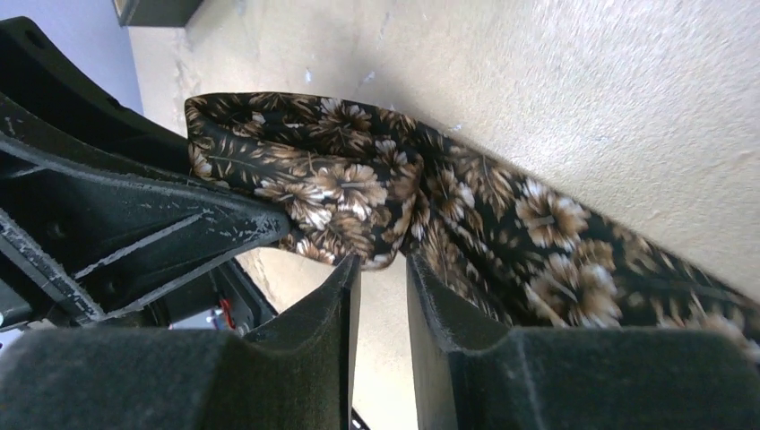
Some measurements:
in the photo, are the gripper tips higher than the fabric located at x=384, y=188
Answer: Nope.
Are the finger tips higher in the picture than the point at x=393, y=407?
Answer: Yep.
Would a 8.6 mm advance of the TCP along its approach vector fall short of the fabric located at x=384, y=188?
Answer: Yep.
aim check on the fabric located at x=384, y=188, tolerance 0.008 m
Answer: Nope.
